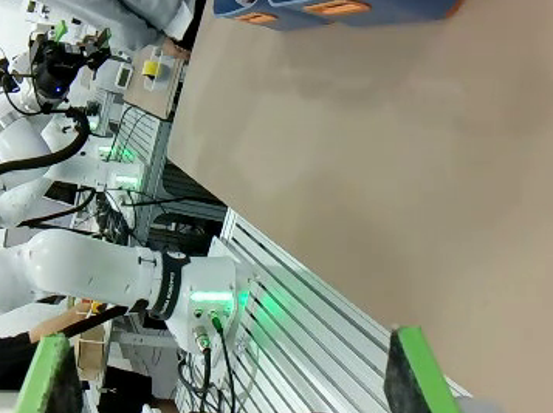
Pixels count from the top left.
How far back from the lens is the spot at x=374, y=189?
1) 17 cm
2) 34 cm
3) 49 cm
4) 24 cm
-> 3
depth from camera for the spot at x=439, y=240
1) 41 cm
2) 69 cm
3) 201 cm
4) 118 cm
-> 1
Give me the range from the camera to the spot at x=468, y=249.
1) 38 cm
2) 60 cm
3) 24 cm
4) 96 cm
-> 1
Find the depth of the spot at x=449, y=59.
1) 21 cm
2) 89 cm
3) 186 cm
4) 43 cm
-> 4
